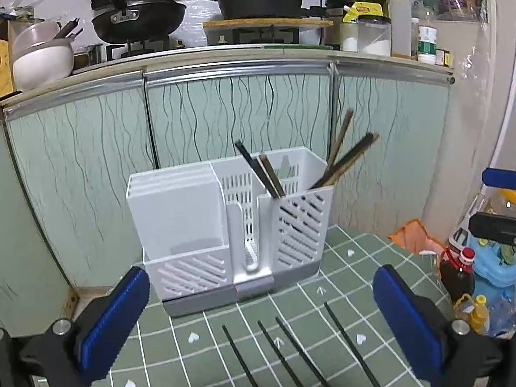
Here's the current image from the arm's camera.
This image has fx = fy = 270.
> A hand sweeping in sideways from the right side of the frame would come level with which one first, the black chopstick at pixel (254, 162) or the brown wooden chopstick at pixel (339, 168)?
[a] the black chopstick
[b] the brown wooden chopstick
[b]
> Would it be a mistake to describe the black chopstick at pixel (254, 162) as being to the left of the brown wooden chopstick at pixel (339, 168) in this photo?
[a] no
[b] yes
[a]
